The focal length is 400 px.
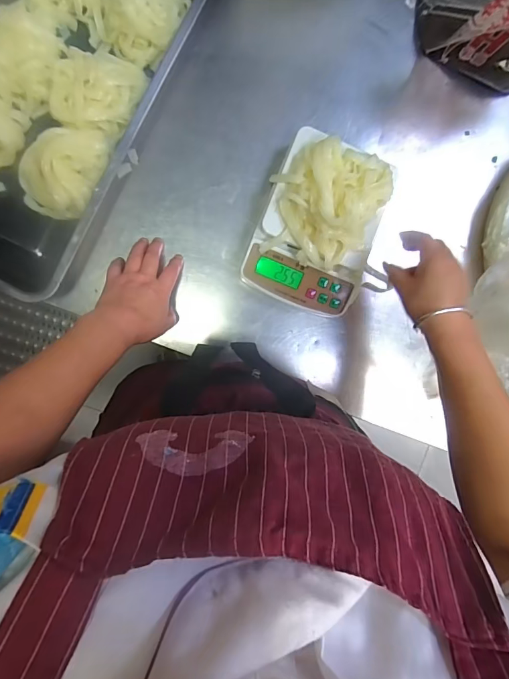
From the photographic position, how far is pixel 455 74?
565mm

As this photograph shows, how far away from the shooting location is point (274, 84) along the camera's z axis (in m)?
0.561

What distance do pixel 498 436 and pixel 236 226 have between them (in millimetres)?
397

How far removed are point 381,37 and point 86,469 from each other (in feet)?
2.182

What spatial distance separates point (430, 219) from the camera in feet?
1.970

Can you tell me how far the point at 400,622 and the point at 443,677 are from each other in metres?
0.024

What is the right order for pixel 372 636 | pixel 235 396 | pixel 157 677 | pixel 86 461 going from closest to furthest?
pixel 157 677
pixel 372 636
pixel 86 461
pixel 235 396

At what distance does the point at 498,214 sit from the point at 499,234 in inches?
1.21

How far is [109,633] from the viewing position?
6.54 inches

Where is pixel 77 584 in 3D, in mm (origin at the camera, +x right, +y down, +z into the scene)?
(-74, 102, 167)

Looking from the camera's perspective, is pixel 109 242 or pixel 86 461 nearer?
pixel 86 461

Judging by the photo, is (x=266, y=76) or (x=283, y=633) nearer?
(x=283, y=633)

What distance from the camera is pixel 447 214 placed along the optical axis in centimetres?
60.2

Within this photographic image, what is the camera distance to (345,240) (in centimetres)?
51.3

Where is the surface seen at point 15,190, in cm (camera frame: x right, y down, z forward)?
(-31.0, -19.3, 51.9)

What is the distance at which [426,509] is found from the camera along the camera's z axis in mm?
231

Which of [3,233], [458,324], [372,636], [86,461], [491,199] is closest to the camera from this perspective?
[372,636]

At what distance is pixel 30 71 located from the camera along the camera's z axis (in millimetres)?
491

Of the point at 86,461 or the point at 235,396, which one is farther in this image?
the point at 235,396

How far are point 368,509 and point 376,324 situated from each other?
42.3 cm

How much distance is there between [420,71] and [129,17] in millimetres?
395

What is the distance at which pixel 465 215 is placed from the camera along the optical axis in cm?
60.3

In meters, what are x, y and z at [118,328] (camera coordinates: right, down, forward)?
(-0.149, -0.012, 0.437)
